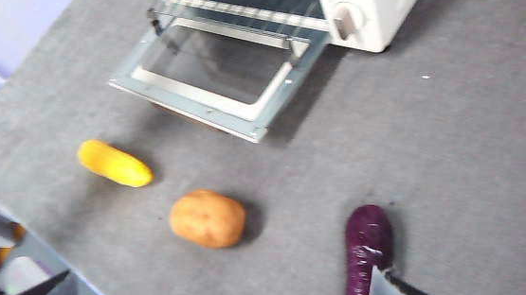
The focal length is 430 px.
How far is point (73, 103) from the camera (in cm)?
72.9
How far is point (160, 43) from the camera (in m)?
0.683
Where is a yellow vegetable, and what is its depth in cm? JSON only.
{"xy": [105, 161], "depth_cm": 58.2}
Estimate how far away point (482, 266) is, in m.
0.382
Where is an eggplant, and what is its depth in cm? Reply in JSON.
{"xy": [369, 233], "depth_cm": 39.5}
